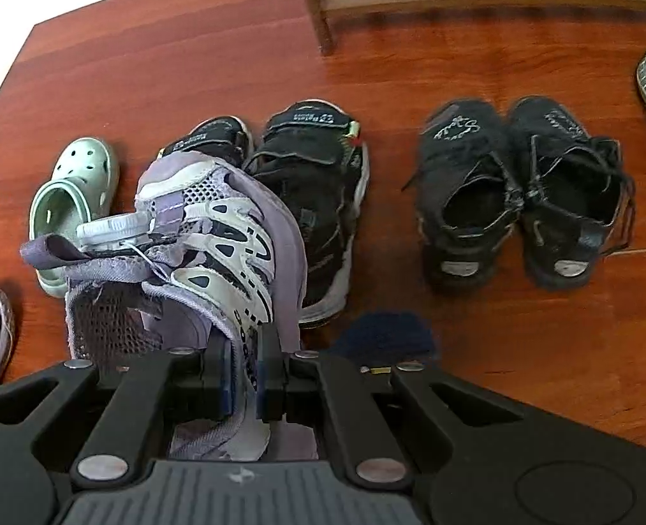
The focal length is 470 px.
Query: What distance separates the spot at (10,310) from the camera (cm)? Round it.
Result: 39
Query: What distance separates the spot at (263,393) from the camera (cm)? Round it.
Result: 9
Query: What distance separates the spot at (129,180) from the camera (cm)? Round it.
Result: 45
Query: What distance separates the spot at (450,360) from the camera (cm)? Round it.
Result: 33
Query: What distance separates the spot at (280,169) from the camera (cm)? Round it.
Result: 31
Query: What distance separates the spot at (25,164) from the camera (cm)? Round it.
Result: 49
